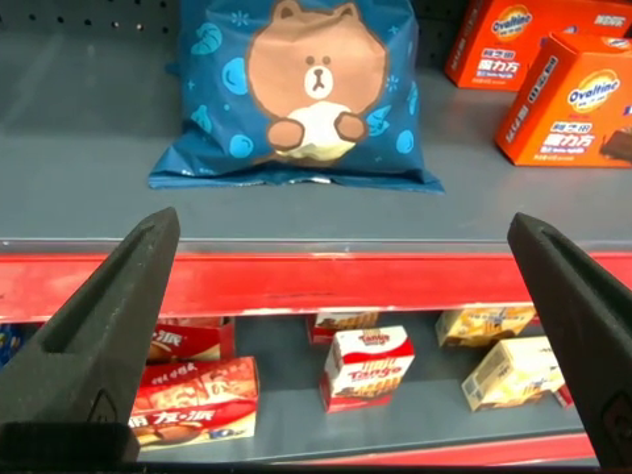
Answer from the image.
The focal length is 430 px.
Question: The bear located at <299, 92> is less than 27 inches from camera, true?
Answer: yes

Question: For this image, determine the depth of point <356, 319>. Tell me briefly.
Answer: Estimated at 25.7 inches.

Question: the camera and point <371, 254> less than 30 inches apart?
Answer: yes

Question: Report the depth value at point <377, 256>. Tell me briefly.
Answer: Point <377, 256> sits about 11.3 inches away.

